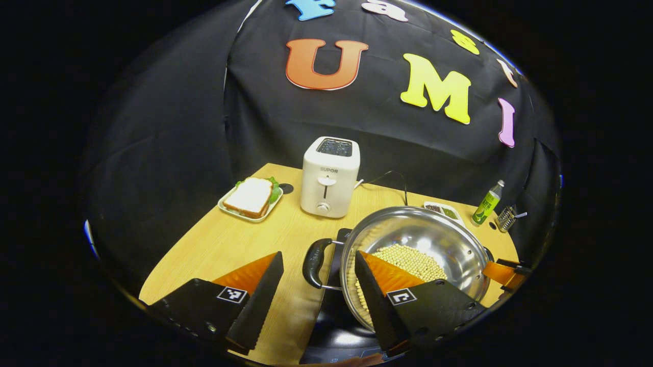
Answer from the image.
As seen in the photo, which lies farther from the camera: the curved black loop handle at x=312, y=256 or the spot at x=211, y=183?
The spot at x=211, y=183.
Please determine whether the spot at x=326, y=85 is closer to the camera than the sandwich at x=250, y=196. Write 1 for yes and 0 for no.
0
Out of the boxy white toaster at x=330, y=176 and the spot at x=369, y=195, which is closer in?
The boxy white toaster at x=330, y=176.
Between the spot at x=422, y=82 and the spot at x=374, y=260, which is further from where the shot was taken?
The spot at x=422, y=82.
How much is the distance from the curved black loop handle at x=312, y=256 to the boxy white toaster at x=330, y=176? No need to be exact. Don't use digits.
One hundred eighty-one millimetres.
